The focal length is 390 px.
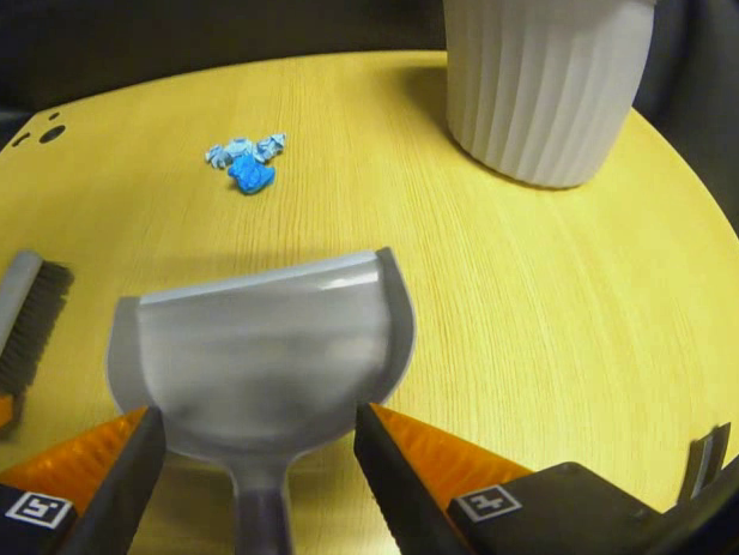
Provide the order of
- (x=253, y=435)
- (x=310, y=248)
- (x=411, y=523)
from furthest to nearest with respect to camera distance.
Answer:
(x=310, y=248), (x=253, y=435), (x=411, y=523)

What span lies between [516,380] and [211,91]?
58.5cm

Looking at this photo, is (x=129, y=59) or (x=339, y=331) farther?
(x=129, y=59)

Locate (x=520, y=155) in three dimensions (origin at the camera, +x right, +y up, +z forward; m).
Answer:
(0.153, 0.124, 0.335)

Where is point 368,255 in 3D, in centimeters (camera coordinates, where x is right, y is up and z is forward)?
(-0.1, 1.8, 29.1)

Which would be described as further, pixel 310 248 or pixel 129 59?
pixel 129 59

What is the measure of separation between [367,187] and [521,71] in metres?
0.194

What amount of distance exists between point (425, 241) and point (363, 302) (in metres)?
0.087

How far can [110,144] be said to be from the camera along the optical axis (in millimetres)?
417

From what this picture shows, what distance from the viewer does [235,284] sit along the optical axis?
0.272 m

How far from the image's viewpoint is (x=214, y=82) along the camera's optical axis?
51.8 centimetres

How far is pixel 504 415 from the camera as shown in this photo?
238mm

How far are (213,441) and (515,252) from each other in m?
0.282

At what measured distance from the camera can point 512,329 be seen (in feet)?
0.902

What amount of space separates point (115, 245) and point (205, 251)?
102mm

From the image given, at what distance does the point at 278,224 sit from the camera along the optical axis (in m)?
0.331

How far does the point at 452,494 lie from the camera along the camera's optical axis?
0.295 feet

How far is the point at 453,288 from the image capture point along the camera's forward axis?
0.295 meters

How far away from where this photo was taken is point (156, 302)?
0.866 ft

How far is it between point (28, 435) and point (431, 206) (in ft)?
1.371

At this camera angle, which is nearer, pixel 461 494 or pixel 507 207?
pixel 461 494

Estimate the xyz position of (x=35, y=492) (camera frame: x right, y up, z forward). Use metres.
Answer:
(-0.080, -0.071, 0.058)

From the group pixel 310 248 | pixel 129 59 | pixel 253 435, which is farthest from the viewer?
pixel 129 59
